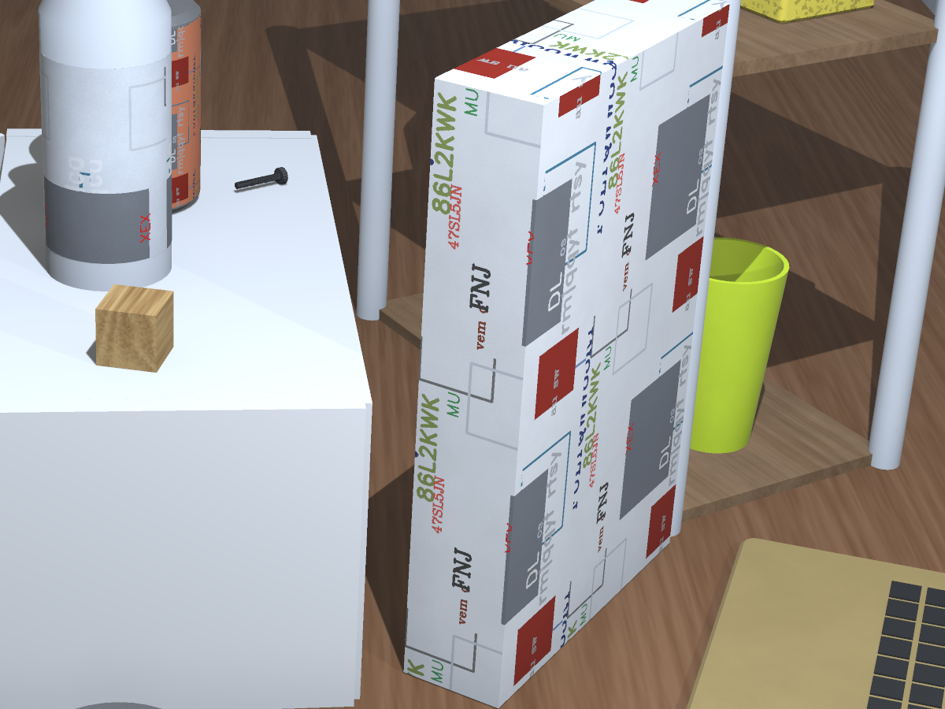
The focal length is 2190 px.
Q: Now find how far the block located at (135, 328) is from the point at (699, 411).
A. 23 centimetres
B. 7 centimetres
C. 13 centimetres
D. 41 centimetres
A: D. 41 centimetres
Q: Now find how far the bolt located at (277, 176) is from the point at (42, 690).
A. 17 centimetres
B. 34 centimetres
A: B. 34 centimetres
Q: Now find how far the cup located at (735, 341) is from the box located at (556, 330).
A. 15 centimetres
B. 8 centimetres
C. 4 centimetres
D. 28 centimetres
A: D. 28 centimetres
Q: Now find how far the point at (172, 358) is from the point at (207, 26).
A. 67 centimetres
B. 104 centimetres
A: B. 104 centimetres
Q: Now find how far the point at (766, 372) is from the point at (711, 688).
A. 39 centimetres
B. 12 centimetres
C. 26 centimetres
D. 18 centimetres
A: A. 39 centimetres
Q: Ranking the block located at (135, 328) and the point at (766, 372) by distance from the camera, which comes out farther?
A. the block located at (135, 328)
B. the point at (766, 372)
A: B. the point at (766, 372)
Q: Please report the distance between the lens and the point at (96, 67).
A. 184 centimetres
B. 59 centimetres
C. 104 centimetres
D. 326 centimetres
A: C. 104 centimetres
